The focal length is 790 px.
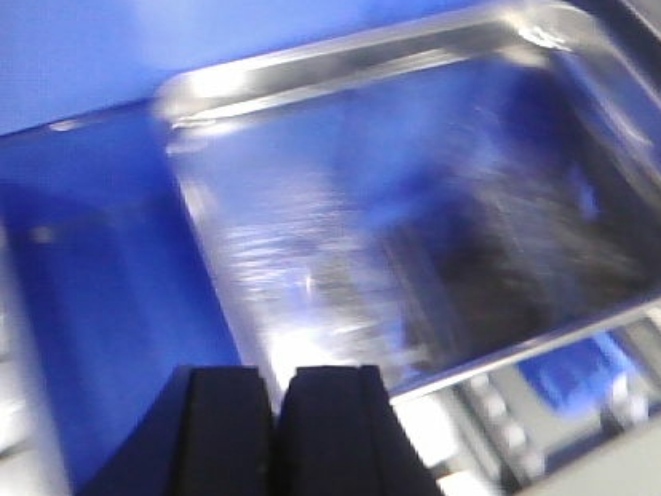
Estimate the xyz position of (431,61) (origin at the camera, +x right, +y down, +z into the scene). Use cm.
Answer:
(5.3, -9.8, 41.4)

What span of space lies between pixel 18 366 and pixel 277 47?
18.0cm

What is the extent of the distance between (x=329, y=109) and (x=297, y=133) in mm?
22

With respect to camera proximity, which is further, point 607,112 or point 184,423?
point 607,112

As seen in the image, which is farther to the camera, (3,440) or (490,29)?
(490,29)

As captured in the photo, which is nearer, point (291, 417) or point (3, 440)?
point (291, 417)

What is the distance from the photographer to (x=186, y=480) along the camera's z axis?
3.66 inches

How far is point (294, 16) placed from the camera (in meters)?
0.351

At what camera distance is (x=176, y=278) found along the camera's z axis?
2.816 feet

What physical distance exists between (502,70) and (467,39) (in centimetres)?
2.8

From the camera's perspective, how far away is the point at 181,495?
91 millimetres

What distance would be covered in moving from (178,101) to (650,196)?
0.232 m

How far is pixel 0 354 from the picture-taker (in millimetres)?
306

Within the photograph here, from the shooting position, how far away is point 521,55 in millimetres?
423

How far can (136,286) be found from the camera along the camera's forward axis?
87.2 centimetres

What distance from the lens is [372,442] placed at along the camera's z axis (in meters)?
0.101

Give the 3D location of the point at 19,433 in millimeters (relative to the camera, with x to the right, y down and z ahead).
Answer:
(-116, 70, 294)

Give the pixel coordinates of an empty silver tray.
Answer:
[441, 195]
